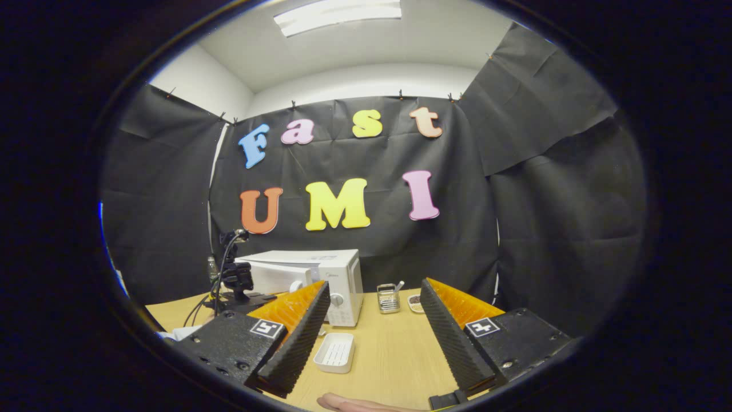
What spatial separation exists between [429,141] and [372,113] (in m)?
0.448

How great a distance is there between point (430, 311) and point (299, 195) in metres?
1.041

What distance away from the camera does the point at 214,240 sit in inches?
33.66

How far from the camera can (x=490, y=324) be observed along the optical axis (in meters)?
0.061

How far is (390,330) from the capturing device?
441 mm

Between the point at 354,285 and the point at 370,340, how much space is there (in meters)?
0.208

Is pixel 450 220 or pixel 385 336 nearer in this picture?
pixel 385 336

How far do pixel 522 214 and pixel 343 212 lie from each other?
933 mm

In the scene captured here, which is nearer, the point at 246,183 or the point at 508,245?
the point at 508,245

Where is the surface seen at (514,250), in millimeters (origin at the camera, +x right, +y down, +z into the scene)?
(715, 222, 661)

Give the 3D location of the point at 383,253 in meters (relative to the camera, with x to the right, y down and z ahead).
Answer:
(0.079, 0.258, 0.940)

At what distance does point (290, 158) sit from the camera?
1.048m

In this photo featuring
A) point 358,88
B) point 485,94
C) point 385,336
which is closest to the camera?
point 385,336

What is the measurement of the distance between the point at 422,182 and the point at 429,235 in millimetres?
329

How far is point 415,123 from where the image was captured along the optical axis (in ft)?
3.410

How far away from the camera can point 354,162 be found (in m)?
1.043

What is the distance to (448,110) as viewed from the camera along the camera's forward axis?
1.006m

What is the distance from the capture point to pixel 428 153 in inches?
39.24

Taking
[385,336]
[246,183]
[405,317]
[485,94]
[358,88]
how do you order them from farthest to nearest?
1. [358,88]
2. [246,183]
3. [485,94]
4. [405,317]
5. [385,336]

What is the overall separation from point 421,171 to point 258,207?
100.0cm

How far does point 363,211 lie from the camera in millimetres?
994

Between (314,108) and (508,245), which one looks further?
(314,108)

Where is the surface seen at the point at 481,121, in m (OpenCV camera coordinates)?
(0.678, -0.609, 0.822)
